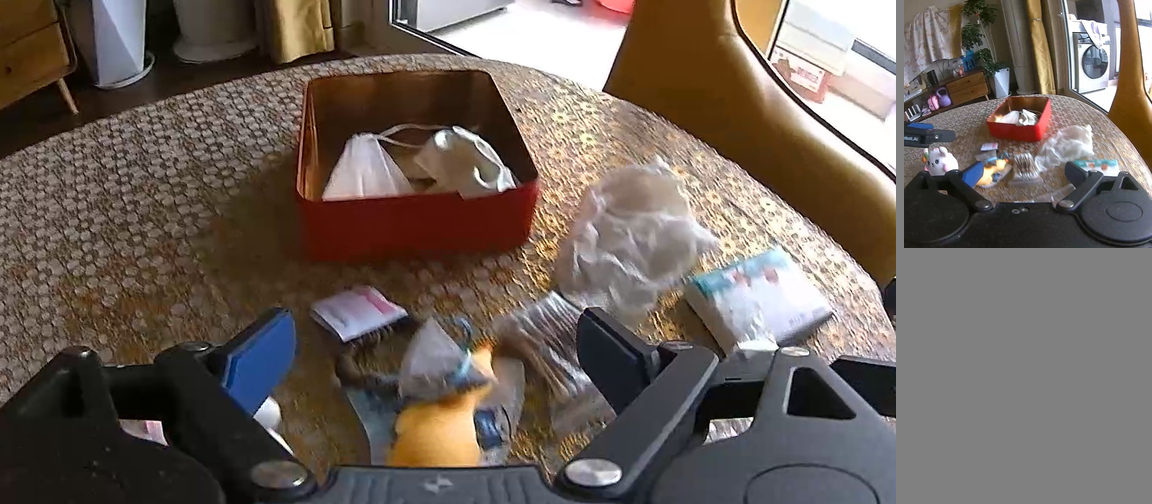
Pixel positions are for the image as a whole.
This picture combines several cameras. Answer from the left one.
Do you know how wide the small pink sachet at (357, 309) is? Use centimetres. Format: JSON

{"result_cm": 4.8}

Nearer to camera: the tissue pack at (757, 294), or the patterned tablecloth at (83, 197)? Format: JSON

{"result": "tissue pack"}

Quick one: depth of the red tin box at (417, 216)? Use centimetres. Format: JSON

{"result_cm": 38.0}

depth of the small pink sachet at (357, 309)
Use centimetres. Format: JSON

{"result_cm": 34.7}

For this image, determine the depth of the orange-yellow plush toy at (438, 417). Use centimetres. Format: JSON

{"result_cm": 27.4}

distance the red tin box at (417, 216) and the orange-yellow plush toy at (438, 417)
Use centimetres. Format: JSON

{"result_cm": 14.9}

